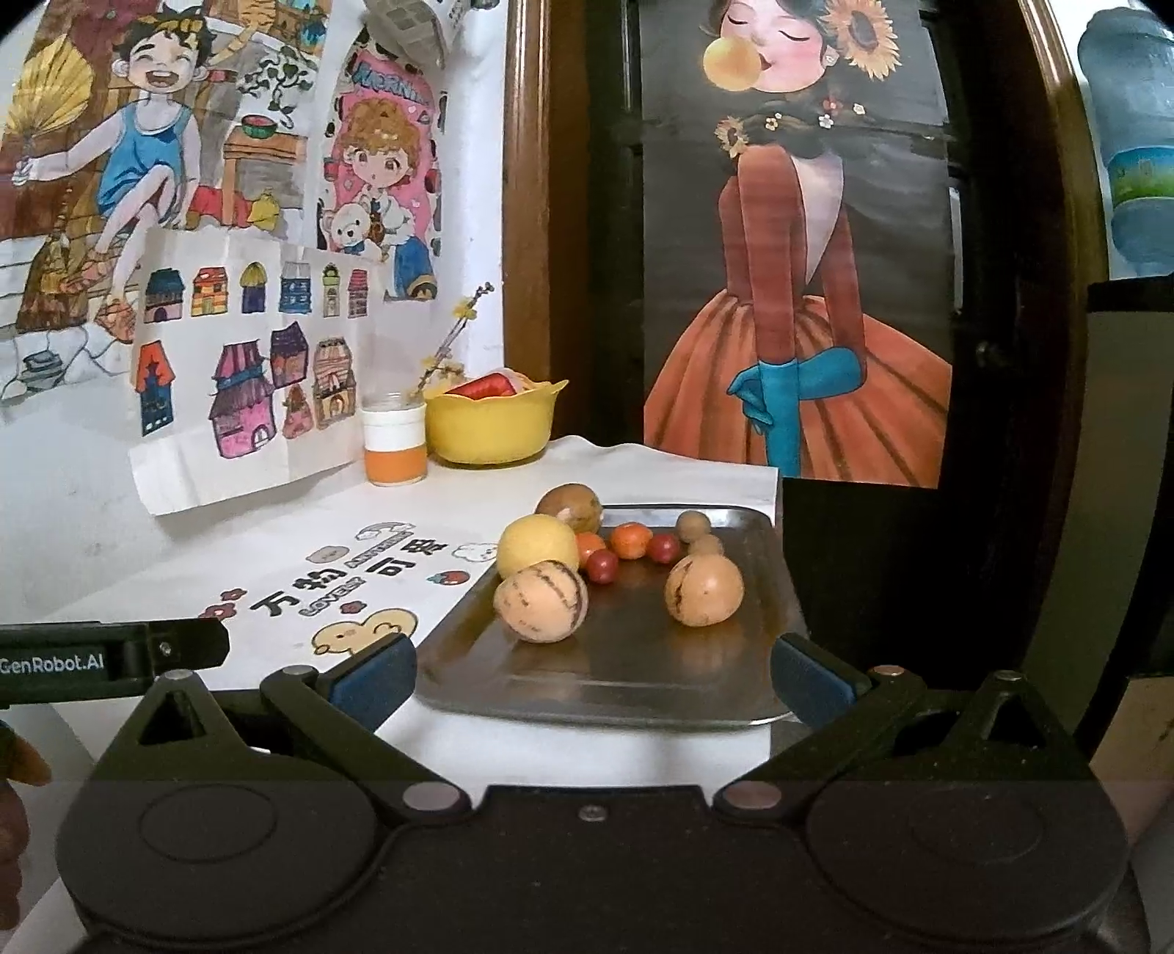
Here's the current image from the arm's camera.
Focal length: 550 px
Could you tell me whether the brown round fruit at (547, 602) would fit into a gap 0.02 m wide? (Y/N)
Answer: N.
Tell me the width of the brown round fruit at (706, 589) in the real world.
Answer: 0.046 m.
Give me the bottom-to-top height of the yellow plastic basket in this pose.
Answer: 0.089 m.
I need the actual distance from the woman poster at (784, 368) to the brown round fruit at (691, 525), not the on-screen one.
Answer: 0.629 m.
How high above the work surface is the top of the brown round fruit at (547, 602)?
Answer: 0.046 m.
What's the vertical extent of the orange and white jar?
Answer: 0.100 m.
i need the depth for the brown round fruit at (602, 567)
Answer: 0.378 m.
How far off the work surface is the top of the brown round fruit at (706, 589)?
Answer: 0.043 m.
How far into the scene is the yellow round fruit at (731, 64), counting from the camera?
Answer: 0.779 m.
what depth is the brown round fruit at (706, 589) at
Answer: 0.307 m.
